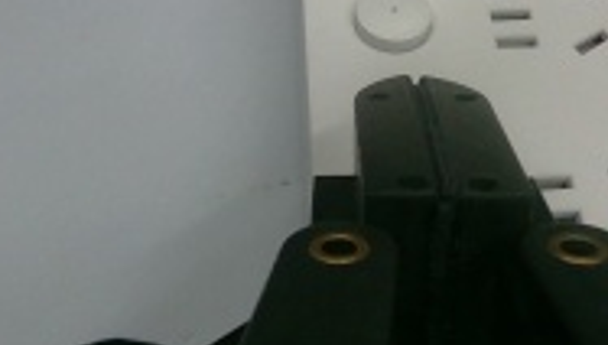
Looking at the surface at (157, 323) and the surface at (151, 105), the one further back is the surface at (151, 105).
The surface at (30, 112) and the surface at (460, 242) differ in depth, and the closer of them is the surface at (460, 242).
The distance of the surface at (580, 96) from the surface at (157, 323) is about nine centimetres.
Between the surface at (92, 157) and the surface at (560, 21), the greater distance from the camera belongs to the surface at (92, 157).
From the viewpoint of this photo, the surface at (580, 96) is twelve centimetres away.
A string stretched from the surface at (30, 112) to the surface at (151, 105) would measure three centimetres.
